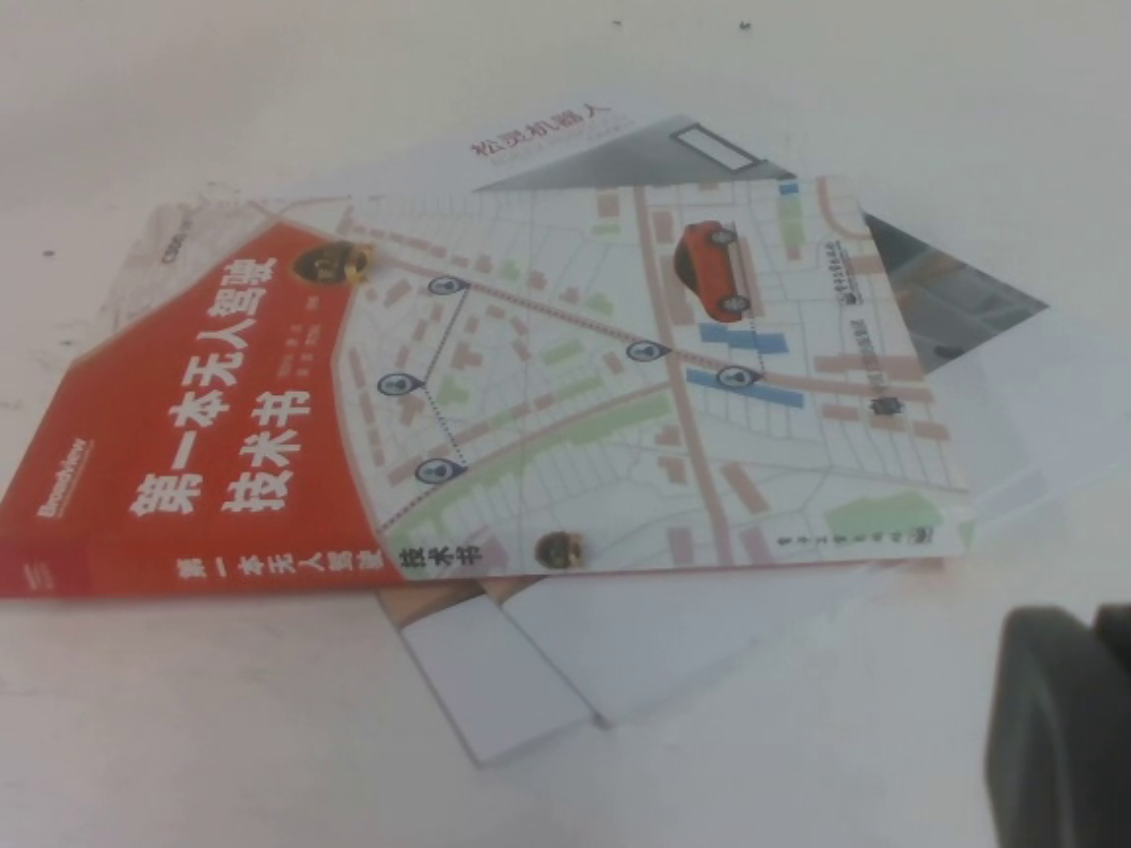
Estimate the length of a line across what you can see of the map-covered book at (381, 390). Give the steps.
Physical size ≈ 24.6 cm
Edges: (52, 404), (921, 368)
Size in pixels = √((921 − 52)² + (404 − 368)²) = 870 px
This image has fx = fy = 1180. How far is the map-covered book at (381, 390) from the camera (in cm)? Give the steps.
Depth = focal length × physical size ÷ size in pixels = 1180 × 24.6 ÷ 870 = 33.4 cm
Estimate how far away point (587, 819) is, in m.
0.254
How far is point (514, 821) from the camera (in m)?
0.254
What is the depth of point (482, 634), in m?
0.295
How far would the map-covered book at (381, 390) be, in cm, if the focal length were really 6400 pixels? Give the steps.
Depth = focal length × physical size ÷ size in pixels = 6400 × 24.6 ÷ 870 = 181.0 cm
